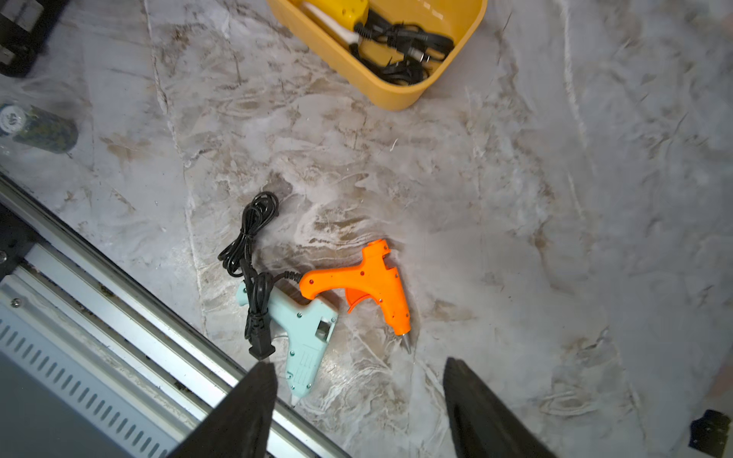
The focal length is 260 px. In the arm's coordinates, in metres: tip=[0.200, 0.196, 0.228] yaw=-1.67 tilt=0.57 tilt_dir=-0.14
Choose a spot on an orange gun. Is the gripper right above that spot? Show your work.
Orange gun: pixel (367, 280)
Going straight down, the gripper lands at: (358, 294)
Error right in the image ≈ 0.011 m
Error up in the image ≈ 0.016 m
Image right, in the arm's axes = (cos(yaw), sin(yaw)) = (cos(-1.67), sin(-1.67)) = (-0.099, -0.995)
Image up, in the arm's axes = (-sin(yaw), cos(yaw)) = (0.995, -0.099)
Move = error right · image right + error up · image up = 0.011 · (-0.099, -0.995) + 0.016 · (0.995, -0.099) = (0.015, -0.013) m
Target = tip + move = (0.200, 0.196) + (0.015, -0.013) = (0.215, 0.183) m
Length of the move = √(0.015² + (-0.013)²) = 0.01985 m
Lined up (within 0.02 m)? 0.01985 < 0.02, so yes
